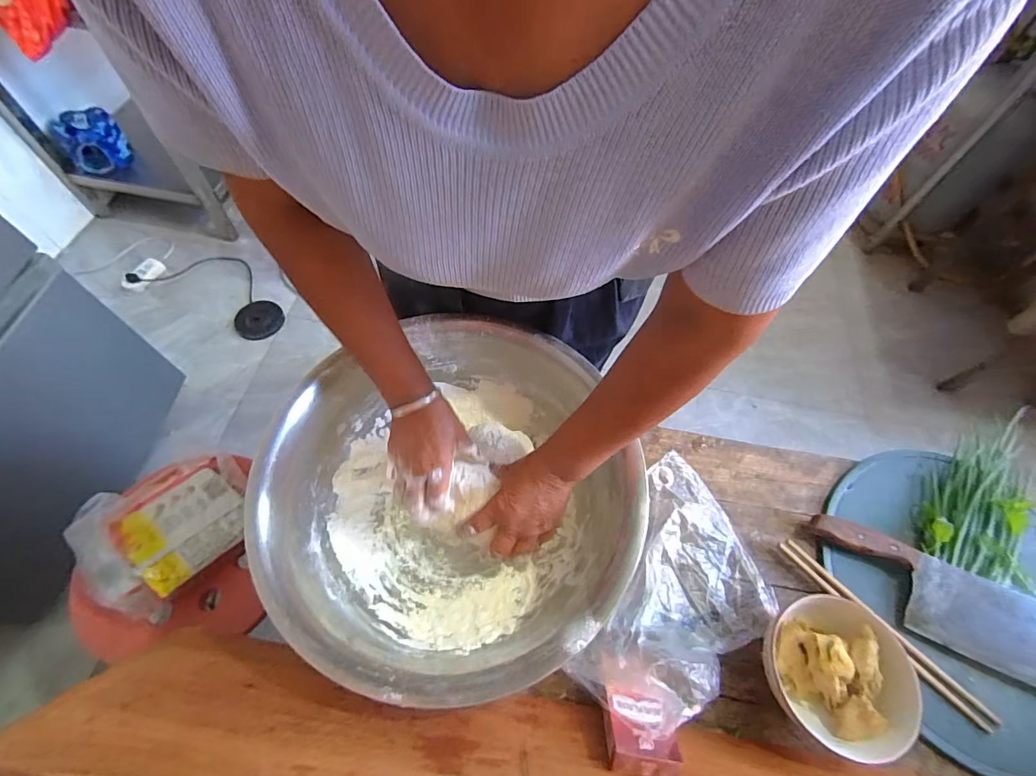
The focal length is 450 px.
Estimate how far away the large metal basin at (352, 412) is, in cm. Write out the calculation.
Endpoints: (245, 510), (649, 510)
Real size ≈ 45.7 cm
Size in pixels = 649 − 245 = 404 px
Depth = focal length × real size ÷ size in pixels = 450 × 45.7 ÷ 404 = 50.9 cm
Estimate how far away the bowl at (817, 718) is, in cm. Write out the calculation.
Endpoints: (841, 597), (841, 757)
Real size ≈ 16.7 cm
Size in pixels = 757 − 597 = 160 px
Depth = focal length × real size ÷ size in pixels = 450 × 16.7 ÷ 160 = 47.0 cm
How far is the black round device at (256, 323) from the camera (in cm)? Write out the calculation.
Endpoints: (233, 320), (285, 320)
Real size ≈ 15.7 cm
Size in pixels = 285 − 233 = 52 px
Depth = focal length × real size ÷ size in pixels = 450 × 15.7 ÷ 52 = 135.9 cm
